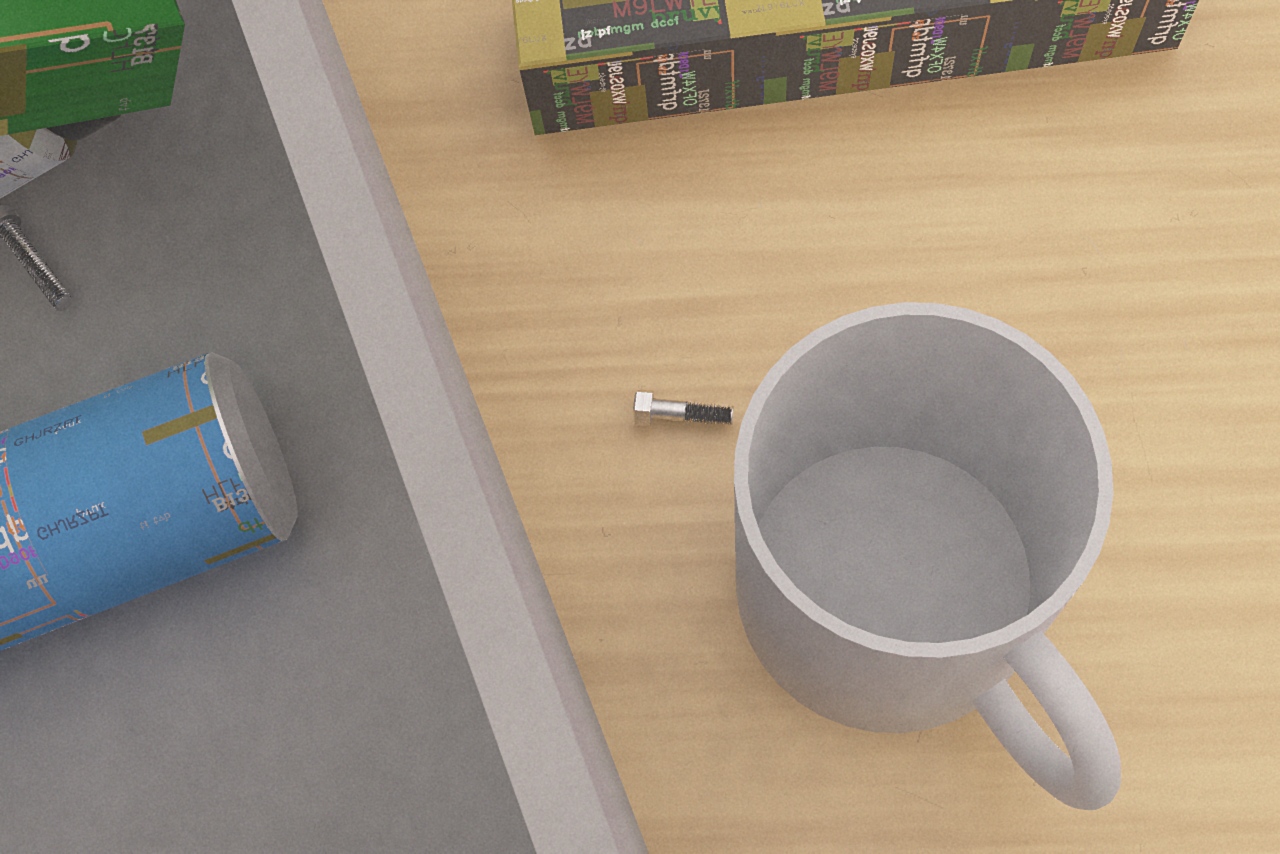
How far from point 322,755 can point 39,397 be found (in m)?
0.137

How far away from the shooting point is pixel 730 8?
445 mm

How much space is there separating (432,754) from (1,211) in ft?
0.684

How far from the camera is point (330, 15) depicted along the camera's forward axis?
1.637 feet

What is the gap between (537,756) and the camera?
193 millimetres

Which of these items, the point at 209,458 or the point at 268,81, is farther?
the point at 209,458

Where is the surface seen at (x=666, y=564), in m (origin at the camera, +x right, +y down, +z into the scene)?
(0.007, 0.037, 0.428)

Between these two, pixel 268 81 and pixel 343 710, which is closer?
pixel 268 81

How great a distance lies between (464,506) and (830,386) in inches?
7.50

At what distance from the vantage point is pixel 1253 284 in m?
0.447

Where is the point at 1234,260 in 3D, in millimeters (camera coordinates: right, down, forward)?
(169, -47, 450)

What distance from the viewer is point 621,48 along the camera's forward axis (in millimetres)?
443

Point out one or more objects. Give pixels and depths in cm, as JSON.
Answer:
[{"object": "bolt", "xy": [32, 259], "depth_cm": 46.3}]

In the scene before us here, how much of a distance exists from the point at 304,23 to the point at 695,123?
0.255 meters

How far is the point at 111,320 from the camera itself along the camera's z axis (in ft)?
1.515

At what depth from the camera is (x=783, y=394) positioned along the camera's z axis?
36.1 centimetres

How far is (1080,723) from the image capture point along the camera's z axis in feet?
1.085

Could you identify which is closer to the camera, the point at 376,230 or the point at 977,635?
the point at 376,230
